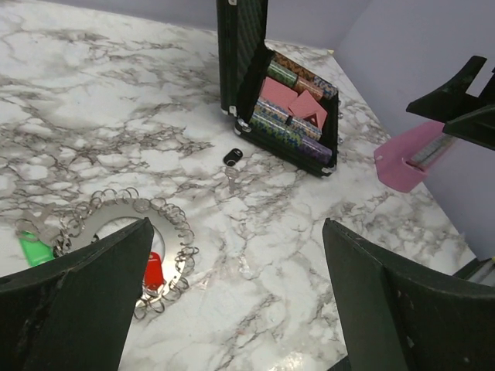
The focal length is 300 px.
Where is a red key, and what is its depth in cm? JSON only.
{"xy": [153, 274], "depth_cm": 35.8}
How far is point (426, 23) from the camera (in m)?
0.757
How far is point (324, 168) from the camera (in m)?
0.567
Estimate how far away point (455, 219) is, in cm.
77.9
